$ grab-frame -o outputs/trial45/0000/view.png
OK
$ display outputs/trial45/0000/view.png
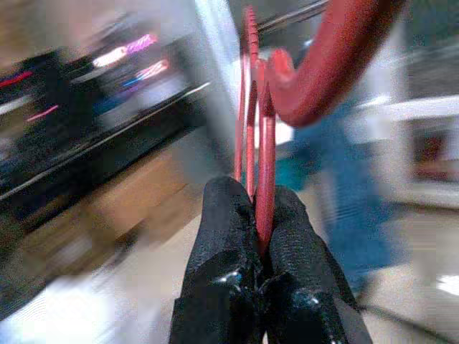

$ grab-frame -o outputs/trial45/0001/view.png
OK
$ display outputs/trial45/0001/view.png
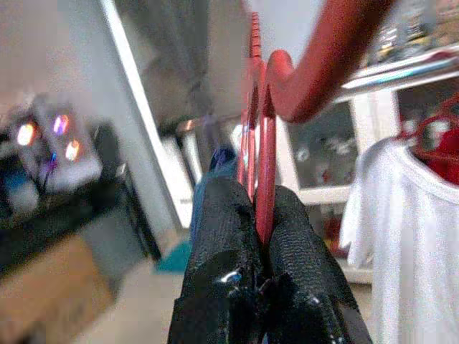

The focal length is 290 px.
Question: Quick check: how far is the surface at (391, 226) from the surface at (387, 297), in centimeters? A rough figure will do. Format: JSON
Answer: {"result_cm": 13}

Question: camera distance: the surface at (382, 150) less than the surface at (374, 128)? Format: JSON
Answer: {"result": true}

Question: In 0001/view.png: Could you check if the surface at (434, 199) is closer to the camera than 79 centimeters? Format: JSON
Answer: {"result": true}

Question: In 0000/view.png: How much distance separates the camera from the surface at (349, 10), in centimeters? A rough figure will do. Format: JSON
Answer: {"result_cm": 6}

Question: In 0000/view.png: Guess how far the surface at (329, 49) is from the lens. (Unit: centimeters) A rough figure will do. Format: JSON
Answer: {"result_cm": 6}

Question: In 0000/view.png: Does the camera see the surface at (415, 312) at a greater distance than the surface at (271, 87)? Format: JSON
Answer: {"result": true}

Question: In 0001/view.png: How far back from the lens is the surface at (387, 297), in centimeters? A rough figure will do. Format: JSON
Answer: {"result_cm": 48}

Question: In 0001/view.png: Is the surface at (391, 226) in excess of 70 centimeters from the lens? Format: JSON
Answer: {"result": false}

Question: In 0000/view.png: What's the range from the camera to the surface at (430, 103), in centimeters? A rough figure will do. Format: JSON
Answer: {"result_cm": 90}

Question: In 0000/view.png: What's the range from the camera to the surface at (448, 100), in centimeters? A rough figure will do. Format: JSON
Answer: {"result_cm": 87}

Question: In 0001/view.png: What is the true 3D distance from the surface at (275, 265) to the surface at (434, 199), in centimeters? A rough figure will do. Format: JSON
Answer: {"result_cm": 42}

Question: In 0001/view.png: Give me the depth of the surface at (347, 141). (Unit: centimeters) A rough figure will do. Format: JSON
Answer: {"result_cm": 102}

